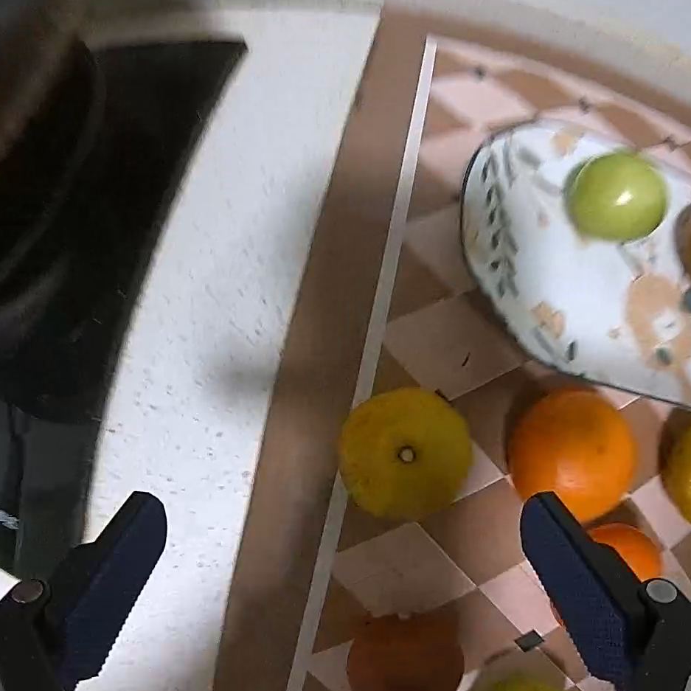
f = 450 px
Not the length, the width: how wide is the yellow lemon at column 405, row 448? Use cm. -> 5.4
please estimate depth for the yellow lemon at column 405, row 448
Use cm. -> 16.3
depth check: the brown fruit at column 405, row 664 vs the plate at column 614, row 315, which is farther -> plate
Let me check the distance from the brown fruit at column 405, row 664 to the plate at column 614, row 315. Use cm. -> 21.0
